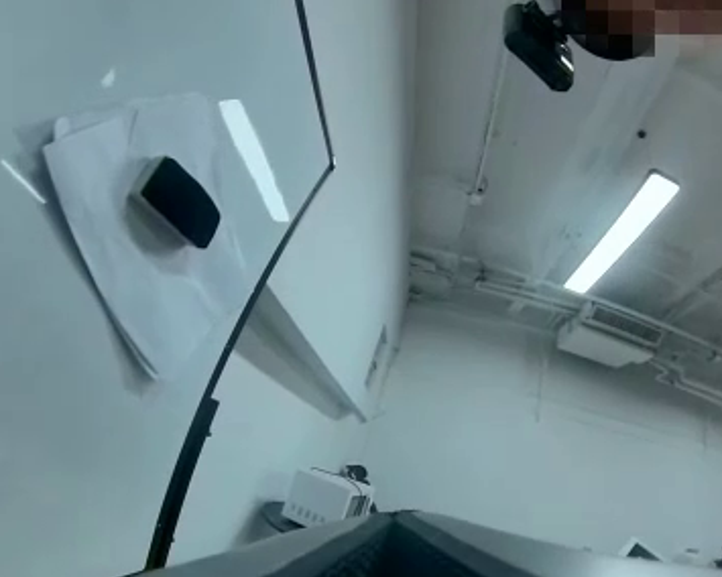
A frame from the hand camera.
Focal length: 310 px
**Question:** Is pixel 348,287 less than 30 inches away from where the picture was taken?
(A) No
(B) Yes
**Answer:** A

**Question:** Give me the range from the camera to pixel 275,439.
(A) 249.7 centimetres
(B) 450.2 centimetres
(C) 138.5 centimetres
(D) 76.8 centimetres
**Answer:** C

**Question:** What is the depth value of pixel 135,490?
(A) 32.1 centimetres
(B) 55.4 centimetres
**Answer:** A

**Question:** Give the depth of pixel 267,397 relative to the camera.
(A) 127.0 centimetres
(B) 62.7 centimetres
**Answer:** A

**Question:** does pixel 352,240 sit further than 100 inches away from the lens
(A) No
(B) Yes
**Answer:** A

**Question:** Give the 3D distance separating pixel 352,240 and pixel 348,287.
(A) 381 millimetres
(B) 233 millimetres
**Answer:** B

